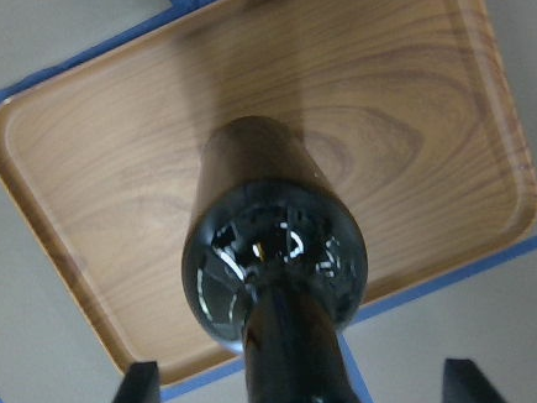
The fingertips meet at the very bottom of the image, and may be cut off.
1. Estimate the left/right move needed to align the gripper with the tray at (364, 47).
Right by 5.5 cm.
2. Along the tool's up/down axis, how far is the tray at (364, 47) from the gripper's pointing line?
Up by 11.7 cm.
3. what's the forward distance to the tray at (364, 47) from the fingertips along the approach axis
20.0 cm.
